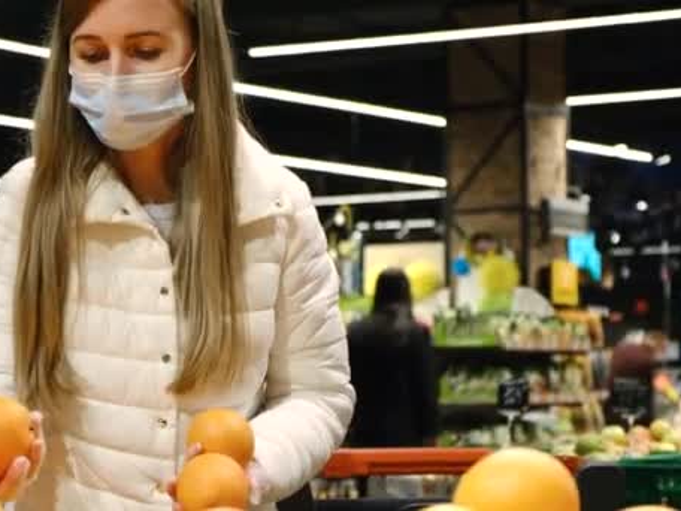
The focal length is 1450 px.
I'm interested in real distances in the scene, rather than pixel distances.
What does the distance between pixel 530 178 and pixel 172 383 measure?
11.0m

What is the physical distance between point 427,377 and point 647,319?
21574 millimetres

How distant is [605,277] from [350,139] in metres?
4.34

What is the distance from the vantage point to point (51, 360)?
180cm

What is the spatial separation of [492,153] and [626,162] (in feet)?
34.0

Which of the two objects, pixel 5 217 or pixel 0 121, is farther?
pixel 0 121

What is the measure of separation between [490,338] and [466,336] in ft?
0.52

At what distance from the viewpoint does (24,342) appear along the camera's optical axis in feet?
5.87

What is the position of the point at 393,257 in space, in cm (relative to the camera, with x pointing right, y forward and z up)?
(56, 1539, -2)

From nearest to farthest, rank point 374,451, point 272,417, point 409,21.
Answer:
1. point 272,417
2. point 374,451
3. point 409,21

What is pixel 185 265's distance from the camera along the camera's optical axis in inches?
72.4

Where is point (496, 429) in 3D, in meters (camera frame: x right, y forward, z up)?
(0.99, 9.17, -1.10)

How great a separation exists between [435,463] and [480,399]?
590cm

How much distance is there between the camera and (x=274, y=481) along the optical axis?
1.69m

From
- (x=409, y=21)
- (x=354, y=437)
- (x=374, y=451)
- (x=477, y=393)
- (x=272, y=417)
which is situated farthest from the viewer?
(x=409, y=21)

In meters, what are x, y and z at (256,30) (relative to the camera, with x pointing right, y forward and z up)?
(-0.79, 13.58, 2.10)

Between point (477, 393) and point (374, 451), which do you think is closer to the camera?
point (374, 451)

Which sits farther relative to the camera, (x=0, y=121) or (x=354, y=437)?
(x=0, y=121)

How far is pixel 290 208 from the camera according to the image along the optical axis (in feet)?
6.25

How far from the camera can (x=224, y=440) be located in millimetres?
1513

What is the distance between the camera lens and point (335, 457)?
140 inches

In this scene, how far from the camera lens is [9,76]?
16.4 m

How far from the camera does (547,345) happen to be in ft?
31.6
